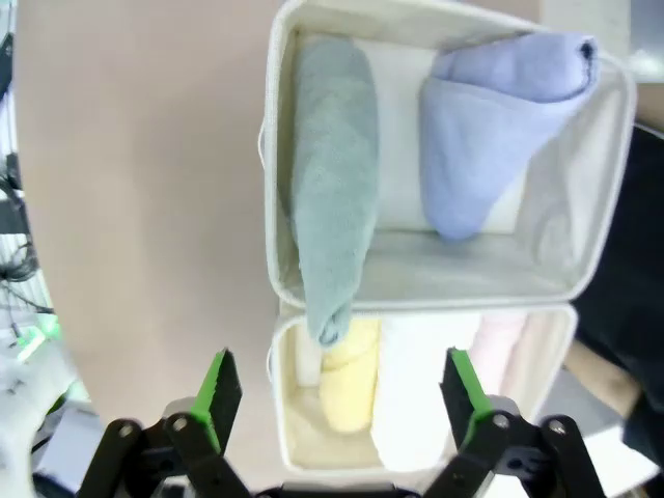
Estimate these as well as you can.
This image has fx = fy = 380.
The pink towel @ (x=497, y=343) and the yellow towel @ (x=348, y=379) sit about 0.172 metres from each other.
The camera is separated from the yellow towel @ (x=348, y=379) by 0.395 metres.
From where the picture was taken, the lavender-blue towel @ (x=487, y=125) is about 0.237 metres away.
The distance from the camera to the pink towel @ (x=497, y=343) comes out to 0.391 metres.
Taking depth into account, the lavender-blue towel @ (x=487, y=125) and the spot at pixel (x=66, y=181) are 0.426 metres apart.
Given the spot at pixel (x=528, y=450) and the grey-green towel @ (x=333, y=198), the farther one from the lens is the grey-green towel @ (x=333, y=198).
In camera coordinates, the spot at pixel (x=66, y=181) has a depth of 0.346 metres.
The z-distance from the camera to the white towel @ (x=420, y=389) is 0.340 metres.
